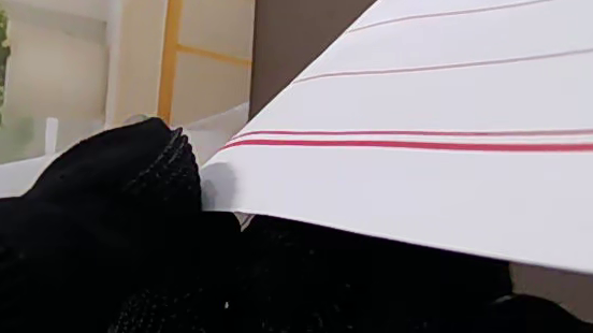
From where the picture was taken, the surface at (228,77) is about 45.1 centimetres away.
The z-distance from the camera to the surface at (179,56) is 42.9 centimetres.
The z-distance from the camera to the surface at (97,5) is 39.9 centimetres.
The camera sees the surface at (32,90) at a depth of 37.4 centimetres.
